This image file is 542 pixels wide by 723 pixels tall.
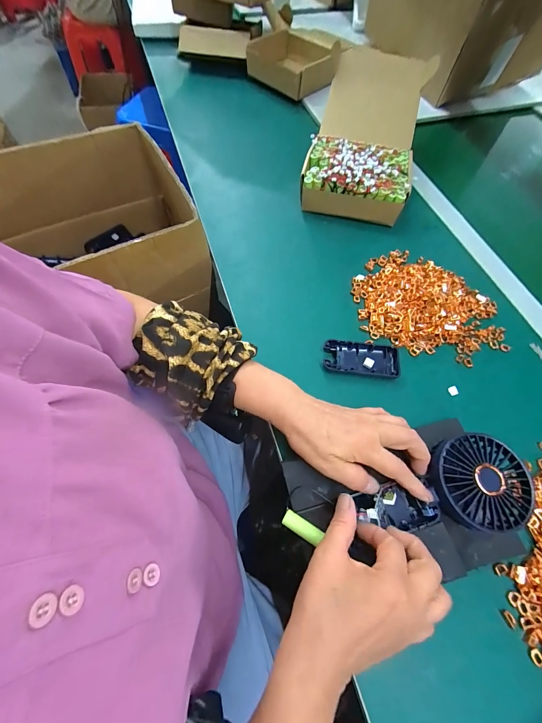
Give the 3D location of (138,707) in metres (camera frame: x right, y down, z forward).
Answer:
(-0.070, 0.182, 0.153)

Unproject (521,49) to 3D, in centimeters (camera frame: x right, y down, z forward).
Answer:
(51.3, -63.8, 59.6)

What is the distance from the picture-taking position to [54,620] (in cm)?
14.1

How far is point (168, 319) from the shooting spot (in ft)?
0.981

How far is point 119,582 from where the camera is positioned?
0.174 m

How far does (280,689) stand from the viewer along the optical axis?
0.637 ft

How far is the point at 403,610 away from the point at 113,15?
2267 millimetres

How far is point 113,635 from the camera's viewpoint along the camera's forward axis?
0.525 ft

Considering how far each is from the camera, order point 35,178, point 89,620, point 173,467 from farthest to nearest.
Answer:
1. point 35,178
2. point 173,467
3. point 89,620

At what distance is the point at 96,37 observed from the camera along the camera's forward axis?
4.941 feet

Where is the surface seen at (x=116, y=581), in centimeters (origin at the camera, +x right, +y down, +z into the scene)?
(-9.1, 13.0, 17.2)

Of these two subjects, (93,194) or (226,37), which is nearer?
(93,194)

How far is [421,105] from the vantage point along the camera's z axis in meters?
0.621

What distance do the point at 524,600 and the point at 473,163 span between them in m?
0.974

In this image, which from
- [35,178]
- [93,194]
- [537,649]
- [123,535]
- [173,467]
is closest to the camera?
[123,535]

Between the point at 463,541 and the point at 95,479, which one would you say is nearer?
the point at 95,479

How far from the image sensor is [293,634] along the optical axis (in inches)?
8.08

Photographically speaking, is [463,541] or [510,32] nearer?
[463,541]

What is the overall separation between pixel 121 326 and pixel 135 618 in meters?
0.220

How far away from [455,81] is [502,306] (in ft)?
1.767

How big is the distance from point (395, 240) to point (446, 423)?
30.5 cm

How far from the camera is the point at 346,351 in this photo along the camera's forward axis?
1.257 ft

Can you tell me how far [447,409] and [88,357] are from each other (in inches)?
15.25
